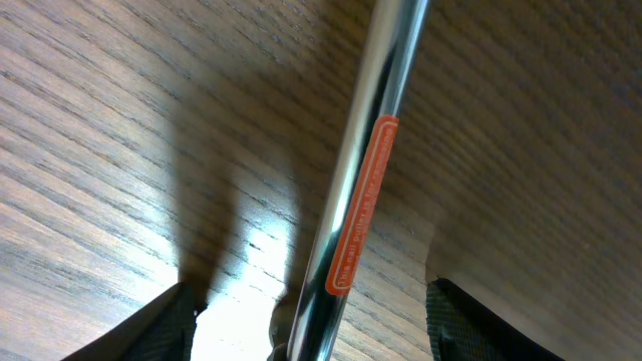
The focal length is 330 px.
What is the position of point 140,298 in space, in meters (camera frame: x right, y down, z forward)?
(-0.056, 0.036, 0.100)

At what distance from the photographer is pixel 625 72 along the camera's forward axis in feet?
0.27

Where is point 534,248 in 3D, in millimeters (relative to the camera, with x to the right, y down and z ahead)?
(65, 21, 100)

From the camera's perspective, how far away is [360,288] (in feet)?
0.34

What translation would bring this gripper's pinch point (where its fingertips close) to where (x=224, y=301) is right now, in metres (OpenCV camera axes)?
(-0.030, 0.004, 0.007)

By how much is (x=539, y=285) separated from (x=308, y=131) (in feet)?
0.29

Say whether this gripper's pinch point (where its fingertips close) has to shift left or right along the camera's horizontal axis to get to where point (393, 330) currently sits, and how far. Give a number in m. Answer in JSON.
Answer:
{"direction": "right", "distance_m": 0.025}

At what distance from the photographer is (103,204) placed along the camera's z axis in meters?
0.09

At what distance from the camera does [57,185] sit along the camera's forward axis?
0.09 metres

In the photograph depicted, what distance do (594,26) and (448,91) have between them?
0.04 metres

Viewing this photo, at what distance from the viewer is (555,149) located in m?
0.09

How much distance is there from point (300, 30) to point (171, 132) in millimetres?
41

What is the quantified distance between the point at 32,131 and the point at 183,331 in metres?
0.06

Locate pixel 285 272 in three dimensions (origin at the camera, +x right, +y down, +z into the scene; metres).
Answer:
(-0.012, 0.028, 0.099)

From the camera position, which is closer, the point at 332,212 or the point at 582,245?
the point at 332,212

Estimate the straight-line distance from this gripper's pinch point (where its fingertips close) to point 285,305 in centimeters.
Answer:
1.5

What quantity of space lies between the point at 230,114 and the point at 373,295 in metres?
0.07

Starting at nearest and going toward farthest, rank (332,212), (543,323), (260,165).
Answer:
(332,212) < (260,165) < (543,323)

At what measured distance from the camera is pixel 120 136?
82 mm

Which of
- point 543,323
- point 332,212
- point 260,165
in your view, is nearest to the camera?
point 332,212

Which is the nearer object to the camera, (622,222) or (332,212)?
(332,212)

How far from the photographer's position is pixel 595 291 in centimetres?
10.7

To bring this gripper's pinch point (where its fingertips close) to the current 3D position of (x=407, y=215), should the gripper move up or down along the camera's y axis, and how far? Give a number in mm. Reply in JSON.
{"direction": "up", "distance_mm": 24}

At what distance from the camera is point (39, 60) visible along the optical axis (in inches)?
2.96

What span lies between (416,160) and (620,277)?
8.3 centimetres

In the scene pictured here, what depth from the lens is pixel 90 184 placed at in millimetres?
86
